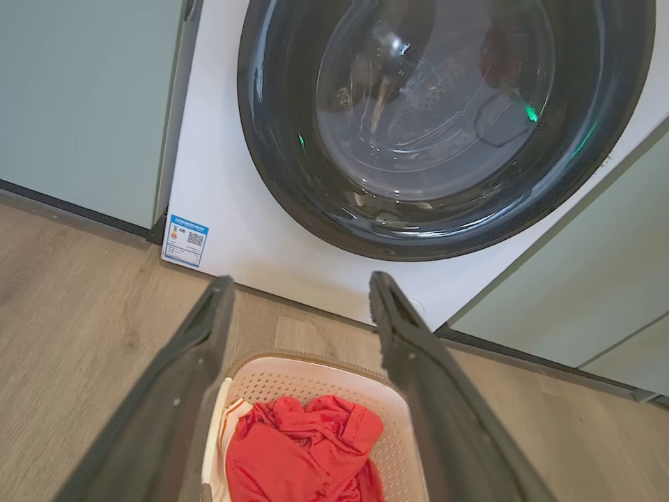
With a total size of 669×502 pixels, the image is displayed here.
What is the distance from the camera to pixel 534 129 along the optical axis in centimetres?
46.7

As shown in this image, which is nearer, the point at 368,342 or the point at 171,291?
the point at 171,291

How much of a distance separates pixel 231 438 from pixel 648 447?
3.718ft

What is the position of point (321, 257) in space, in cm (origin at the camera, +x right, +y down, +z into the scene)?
(-2.5, 1.2, 63.2)

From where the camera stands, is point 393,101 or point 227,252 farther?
point 227,252

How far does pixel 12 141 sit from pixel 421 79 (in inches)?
24.85

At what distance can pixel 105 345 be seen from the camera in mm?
523

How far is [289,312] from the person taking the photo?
0.732 metres

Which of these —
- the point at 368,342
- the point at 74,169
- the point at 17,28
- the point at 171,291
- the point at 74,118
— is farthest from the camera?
the point at 368,342

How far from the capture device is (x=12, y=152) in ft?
1.652

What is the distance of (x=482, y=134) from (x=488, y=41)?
0.122 metres

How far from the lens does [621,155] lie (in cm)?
50.9

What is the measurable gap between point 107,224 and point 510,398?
3.213 feet

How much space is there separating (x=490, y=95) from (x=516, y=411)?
729 millimetres

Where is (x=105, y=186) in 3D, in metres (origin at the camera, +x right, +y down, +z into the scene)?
(-0.391, -0.110, 0.550)

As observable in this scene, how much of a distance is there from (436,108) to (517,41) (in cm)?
11.5

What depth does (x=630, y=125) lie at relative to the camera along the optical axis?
0.474 metres

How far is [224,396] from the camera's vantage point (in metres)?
0.392

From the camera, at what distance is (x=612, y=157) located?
0.508m

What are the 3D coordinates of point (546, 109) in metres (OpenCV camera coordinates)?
(0.274, -0.183, 0.448)

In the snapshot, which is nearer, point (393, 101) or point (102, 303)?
point (393, 101)

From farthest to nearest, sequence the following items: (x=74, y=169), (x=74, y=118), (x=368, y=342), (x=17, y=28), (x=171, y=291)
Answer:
(x=368, y=342)
(x=171, y=291)
(x=74, y=169)
(x=74, y=118)
(x=17, y=28)

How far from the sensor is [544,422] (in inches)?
33.31
